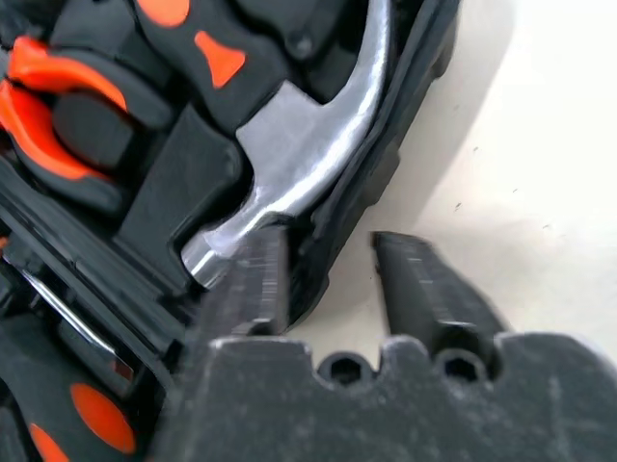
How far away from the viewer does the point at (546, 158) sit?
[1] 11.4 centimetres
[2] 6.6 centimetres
[1]
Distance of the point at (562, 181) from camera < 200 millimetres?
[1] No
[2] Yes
[2]
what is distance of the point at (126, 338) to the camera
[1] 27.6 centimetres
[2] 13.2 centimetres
[2]
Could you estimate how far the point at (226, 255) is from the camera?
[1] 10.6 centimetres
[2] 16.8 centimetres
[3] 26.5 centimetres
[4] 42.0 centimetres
[1]
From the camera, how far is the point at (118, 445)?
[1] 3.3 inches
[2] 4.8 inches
[2]
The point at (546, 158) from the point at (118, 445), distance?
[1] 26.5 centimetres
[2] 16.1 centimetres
[2]
